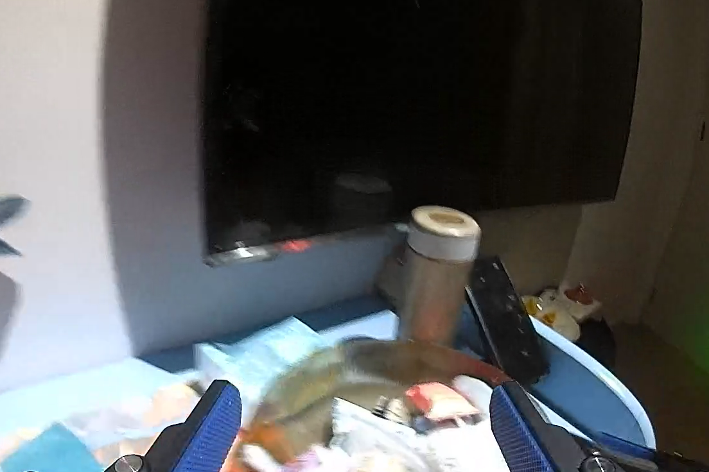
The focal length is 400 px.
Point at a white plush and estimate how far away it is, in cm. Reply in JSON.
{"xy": [462, 467], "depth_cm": 26.1}
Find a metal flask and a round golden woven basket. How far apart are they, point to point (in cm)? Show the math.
Metal flask: pixel (440, 276), depth ≈ 38.7 cm
Round golden woven basket: pixel (301, 372), depth ≈ 38.0 cm
Offset in the image plane ≈ 16.7 cm
Depth offset = 38.7 − 38.0 = 0.7 cm
Distance = √(offset in the image plane² + depth offset²) = √(16.7² + 0.7²) = 16.7 cm
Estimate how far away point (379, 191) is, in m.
0.417
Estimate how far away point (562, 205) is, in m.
0.683
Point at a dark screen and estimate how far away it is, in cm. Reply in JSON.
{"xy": [417, 44], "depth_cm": 35.8}
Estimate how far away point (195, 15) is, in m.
0.306
